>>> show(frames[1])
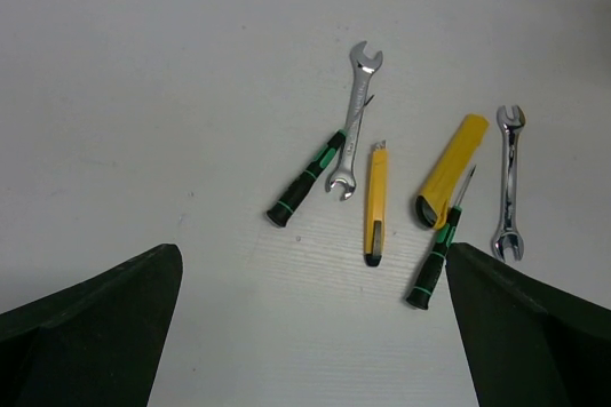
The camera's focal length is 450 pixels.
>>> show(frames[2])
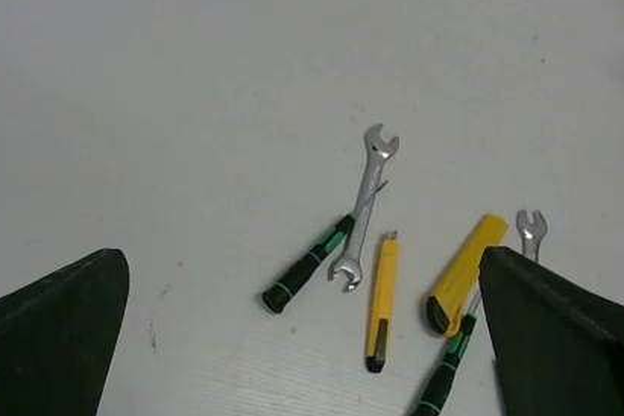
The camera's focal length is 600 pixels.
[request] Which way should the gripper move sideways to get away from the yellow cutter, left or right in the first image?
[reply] Left
